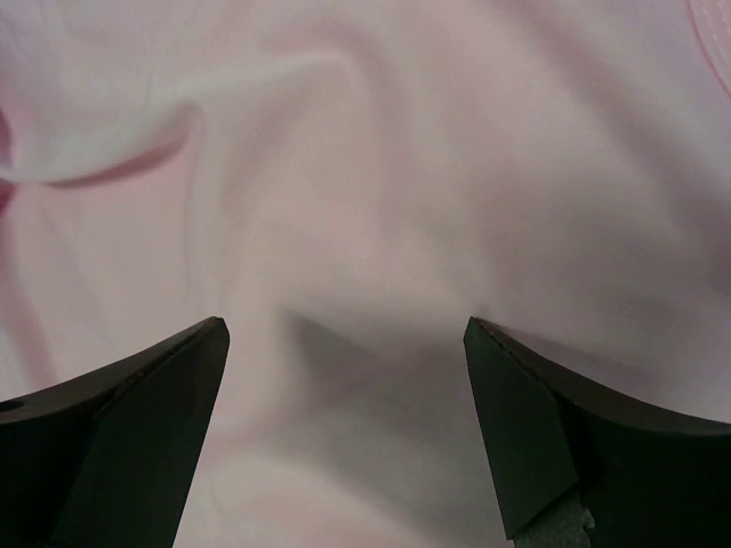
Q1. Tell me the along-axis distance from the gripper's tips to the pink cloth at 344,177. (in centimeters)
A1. 4.4

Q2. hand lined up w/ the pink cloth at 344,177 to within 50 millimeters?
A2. Yes.

